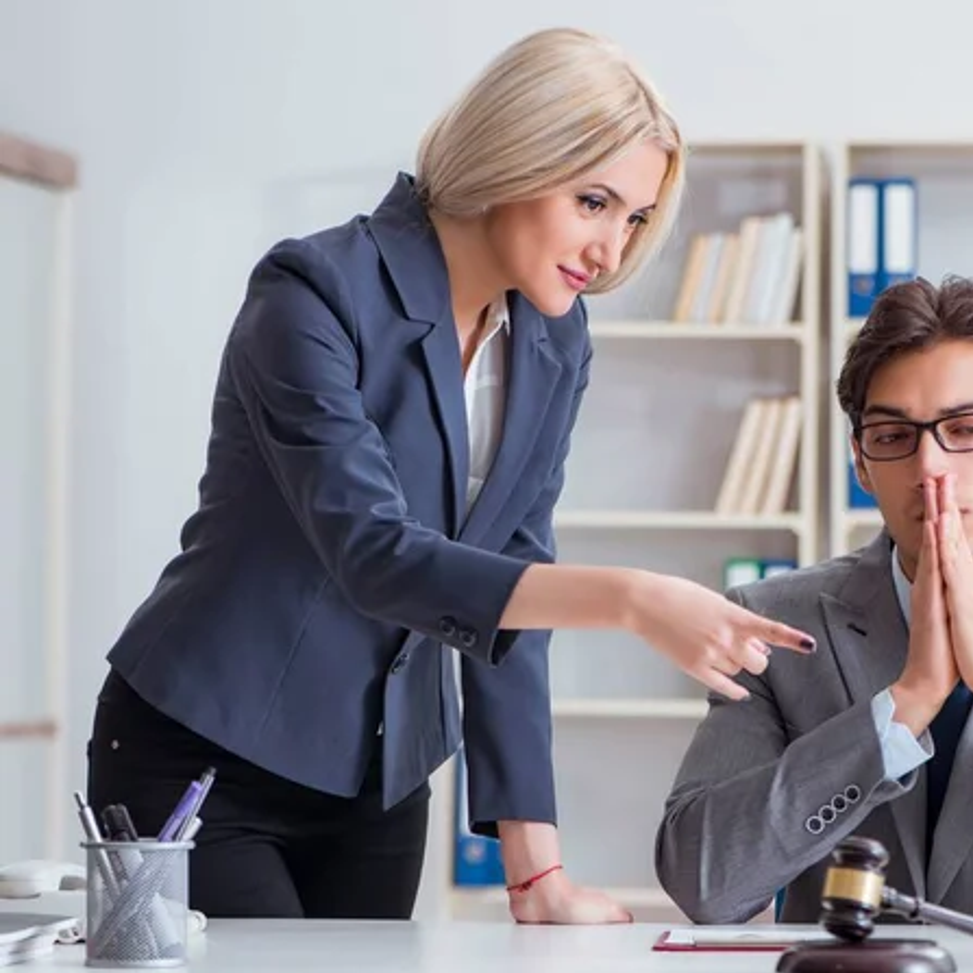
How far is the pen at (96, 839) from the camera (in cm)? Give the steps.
Opposite edges: (78, 791), (112, 890)
True span across the line of sight ≈ 11.7 cm
Apparent span = √((112 - 78)² + (890 - 791)²) = 105 px
Focal length ≈ 3320 px
Distance = focal length · true span / apparent span = 3320 · 11.7 / 105 = 369.9 cm
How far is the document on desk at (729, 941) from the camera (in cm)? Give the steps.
Opposite edges: (656, 938), (821, 938)
True span across the line of sight ≈ 19.9 cm
Apparent span = 821 - 656 = 165 px
Distance = focal length · true span / apparent span = 3320 · 19.9 / 165 = 400.4 cm
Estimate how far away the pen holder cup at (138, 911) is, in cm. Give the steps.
Opposite edges: (139, 838), (139, 968)
True span across the line of sight ≈ 14.3 cm
Apparent span = 968 - 838 = 130 px
Distance = focal length · true span / apparent span = 3320 · 14.3 / 130 = 365.2 cm
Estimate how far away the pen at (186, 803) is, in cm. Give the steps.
Opposite edges: (214, 767), (167, 843)
True span across the line of sight ≈ 10.2 cm
Apparent span = √((214 - 167)² + (843 - 767)²) = 89 px
Distance = focal length · true span / apparent span = 3320 · 10.2 / 89 = 380.5 cm
